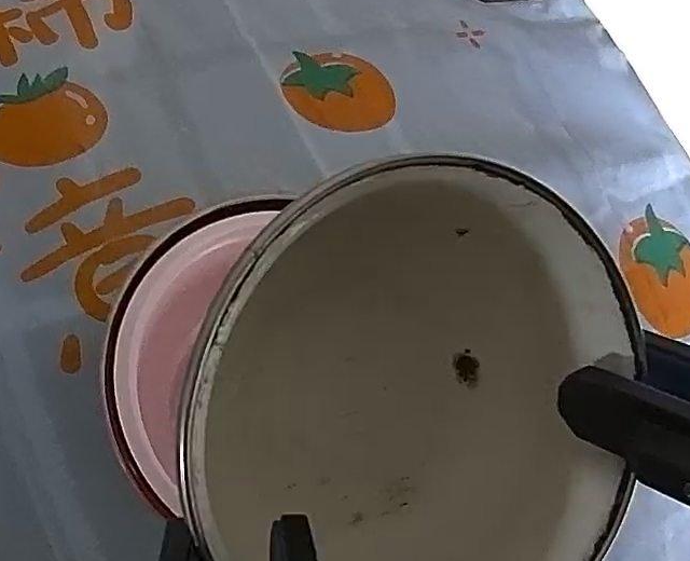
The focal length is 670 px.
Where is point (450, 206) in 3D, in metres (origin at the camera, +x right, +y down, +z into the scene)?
(0.023, -0.016, 0.143)

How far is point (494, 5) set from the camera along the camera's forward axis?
1.399 ft

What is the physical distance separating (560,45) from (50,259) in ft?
1.20

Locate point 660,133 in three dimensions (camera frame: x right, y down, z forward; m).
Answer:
(0.236, -0.113, 0.445)

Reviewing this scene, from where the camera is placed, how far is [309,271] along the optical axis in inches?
5.86

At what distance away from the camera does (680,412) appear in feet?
0.40

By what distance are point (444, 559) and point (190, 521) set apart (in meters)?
0.08

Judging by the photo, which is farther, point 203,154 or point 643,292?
point 643,292

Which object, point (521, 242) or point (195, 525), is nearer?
point (195, 525)

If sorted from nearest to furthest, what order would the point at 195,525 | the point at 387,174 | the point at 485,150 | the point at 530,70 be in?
1. the point at 195,525
2. the point at 387,174
3. the point at 485,150
4. the point at 530,70

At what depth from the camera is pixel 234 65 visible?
0.32 meters

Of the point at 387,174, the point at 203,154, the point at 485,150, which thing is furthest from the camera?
the point at 485,150

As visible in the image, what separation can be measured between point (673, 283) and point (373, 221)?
317 mm

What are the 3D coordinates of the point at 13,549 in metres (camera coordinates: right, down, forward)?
(-0.119, 0.097, 0.204)

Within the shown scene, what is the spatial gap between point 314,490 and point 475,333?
5.5cm

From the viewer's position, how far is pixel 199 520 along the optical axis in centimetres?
10.3

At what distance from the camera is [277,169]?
307 millimetres

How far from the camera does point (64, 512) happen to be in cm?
21.7

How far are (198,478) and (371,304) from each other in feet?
0.22

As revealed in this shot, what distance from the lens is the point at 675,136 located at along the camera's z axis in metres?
0.45

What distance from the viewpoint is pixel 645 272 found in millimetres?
380

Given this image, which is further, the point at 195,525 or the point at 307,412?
the point at 307,412

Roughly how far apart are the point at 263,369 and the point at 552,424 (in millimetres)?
72
